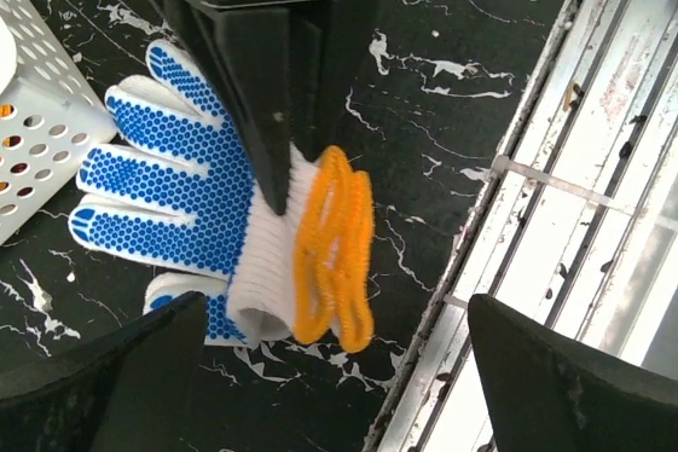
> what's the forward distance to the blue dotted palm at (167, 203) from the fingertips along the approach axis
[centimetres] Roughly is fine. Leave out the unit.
10
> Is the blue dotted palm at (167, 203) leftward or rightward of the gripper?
left
